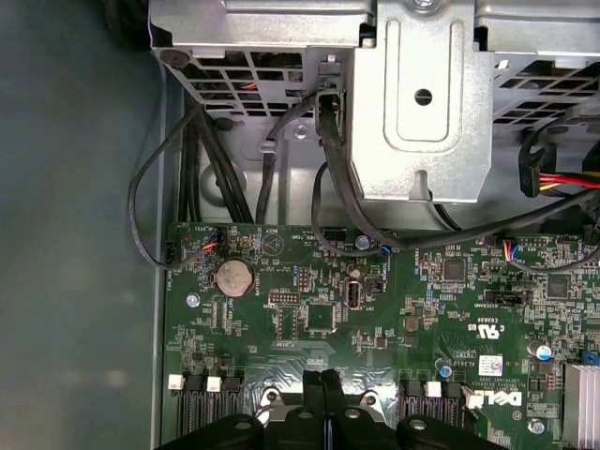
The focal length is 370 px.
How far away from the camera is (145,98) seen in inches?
7.26

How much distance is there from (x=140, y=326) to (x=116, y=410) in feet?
0.127

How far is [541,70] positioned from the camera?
0.142 metres

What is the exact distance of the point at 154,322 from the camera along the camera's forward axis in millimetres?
203

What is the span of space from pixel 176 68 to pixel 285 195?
3.74 inches

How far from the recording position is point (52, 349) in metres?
0.122

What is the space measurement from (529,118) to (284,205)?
0.471ft

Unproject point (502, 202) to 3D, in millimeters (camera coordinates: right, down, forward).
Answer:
(121, -16, 220)

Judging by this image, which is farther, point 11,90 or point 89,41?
point 89,41

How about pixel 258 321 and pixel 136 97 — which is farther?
pixel 258 321

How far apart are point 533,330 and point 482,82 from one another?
0.493 feet

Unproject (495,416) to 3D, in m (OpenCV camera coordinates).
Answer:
(0.110, 0.105, 0.206)

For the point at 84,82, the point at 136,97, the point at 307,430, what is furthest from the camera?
the point at 136,97

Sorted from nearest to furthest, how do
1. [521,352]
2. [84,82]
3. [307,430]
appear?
[307,430] → [84,82] → [521,352]

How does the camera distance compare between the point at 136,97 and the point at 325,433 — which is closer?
the point at 325,433

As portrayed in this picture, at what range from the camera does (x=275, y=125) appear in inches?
8.46

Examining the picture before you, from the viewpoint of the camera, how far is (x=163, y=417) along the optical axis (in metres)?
0.208

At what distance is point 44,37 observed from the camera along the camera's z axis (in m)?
0.114

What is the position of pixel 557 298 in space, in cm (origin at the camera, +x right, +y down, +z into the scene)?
(14.4, 3.9, 20.5)

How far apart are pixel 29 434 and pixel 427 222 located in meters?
0.202

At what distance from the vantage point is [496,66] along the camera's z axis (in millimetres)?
136

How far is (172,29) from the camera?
5.16 inches

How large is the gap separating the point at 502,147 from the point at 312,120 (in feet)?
0.377
